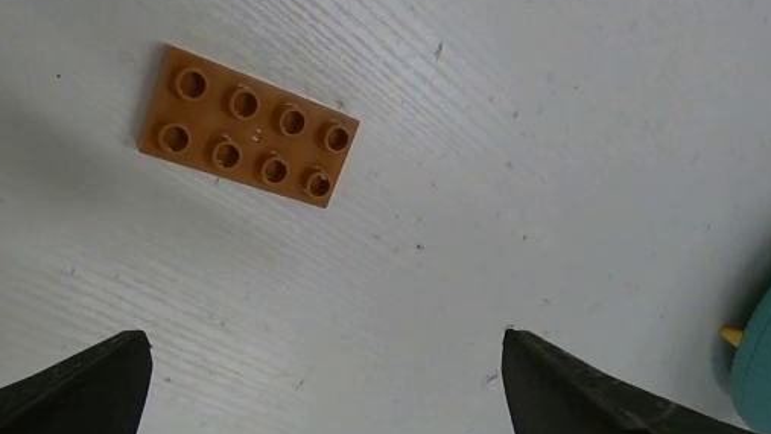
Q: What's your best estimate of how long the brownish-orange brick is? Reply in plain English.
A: It's 0.063 metres long.
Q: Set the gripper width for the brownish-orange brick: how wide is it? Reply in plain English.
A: I'd put it at 0.031 metres.
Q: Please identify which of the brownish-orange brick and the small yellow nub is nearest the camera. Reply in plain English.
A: The brownish-orange brick is nearer.
